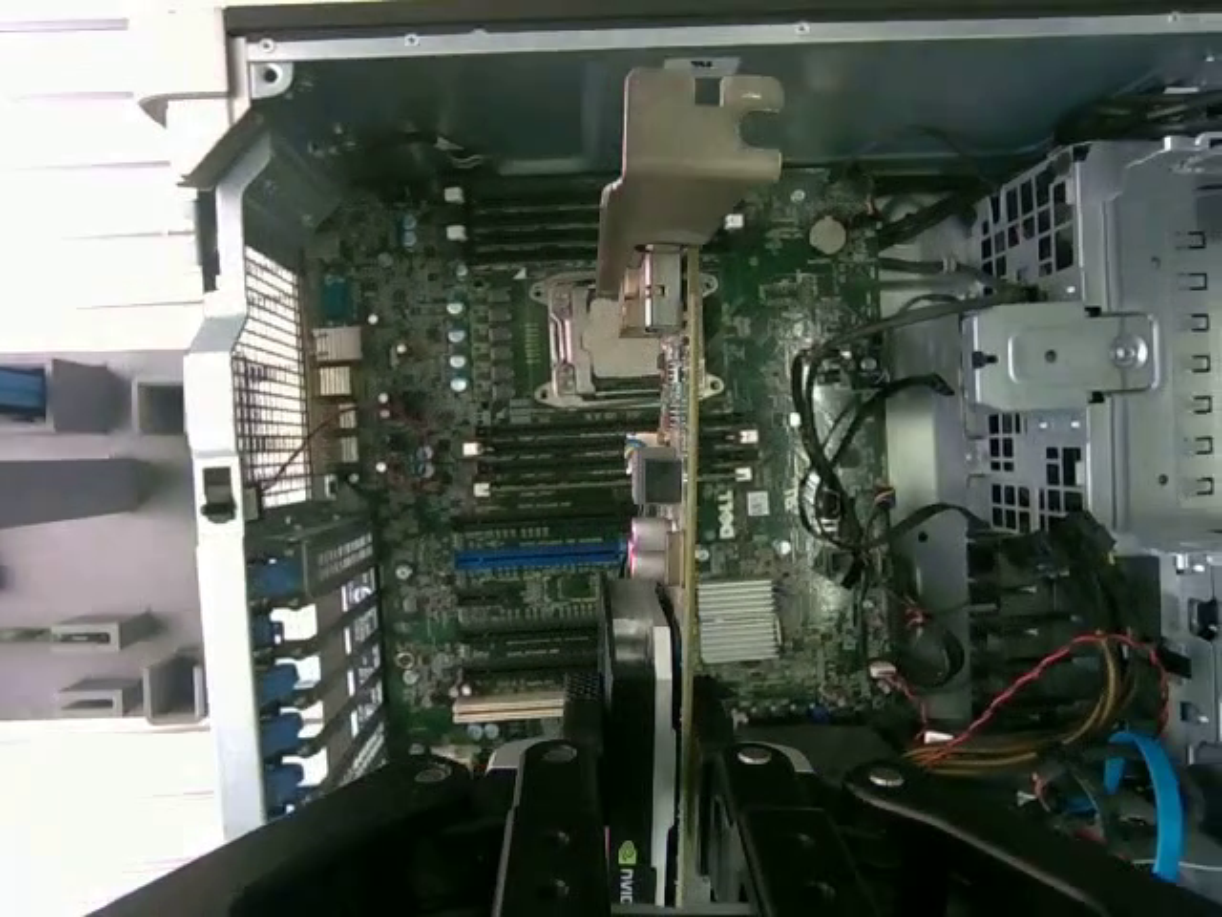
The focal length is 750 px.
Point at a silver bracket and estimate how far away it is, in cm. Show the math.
Position in the image: (1037, 354)
Edges: (965, 356), (1154, 356)
Apparent span = 1154 − 965 = 189 px
Physical span ≈ 8.8 cm
Depth = focal length × physical span ÷ apparent span = 750 × 8.8 ÷ 189 = 34.9 cm
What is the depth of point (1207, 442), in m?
0.346
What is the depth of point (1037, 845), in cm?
8.3
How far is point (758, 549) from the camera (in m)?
0.417
